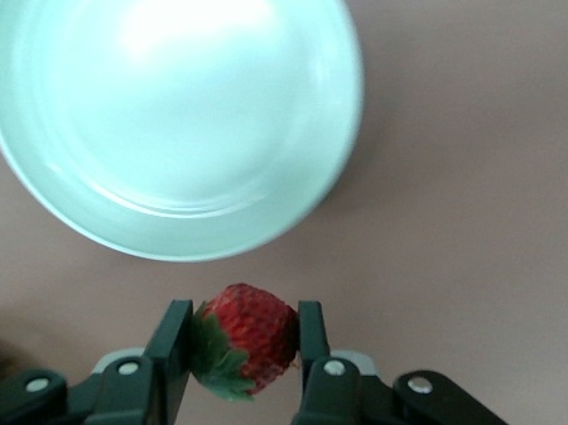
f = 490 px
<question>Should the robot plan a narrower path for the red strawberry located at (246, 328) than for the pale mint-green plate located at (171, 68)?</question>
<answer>yes</answer>
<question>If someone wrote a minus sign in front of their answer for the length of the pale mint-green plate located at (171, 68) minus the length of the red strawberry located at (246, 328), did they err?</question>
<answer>yes</answer>
